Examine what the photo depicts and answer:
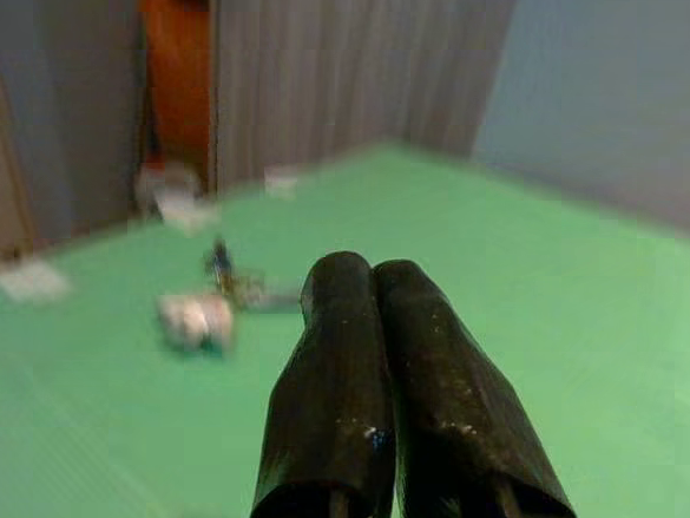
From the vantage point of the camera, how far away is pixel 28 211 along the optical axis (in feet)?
3.058

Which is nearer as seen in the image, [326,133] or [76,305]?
[76,305]

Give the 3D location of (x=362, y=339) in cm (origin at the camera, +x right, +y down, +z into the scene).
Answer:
(0.2, 1.1, 6.5)

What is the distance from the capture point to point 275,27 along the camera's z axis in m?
0.816

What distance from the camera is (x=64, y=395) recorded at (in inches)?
8.50

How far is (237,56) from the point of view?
0.856 m

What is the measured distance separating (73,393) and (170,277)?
103mm

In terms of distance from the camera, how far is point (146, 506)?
0.174 meters

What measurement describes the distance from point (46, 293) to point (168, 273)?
2.80 inches

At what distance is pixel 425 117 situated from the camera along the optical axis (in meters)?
0.804

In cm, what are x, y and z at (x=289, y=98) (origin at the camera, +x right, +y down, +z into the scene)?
(-10.2, -29.5, 85.9)

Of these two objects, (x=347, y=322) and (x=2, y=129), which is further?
(x=2, y=129)

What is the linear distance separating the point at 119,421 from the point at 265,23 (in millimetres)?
781

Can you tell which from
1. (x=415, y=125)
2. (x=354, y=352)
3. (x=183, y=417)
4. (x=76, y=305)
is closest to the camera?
(x=354, y=352)

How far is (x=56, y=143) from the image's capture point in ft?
3.108

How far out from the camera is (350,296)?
0.247ft

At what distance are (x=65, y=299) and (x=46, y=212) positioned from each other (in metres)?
0.844

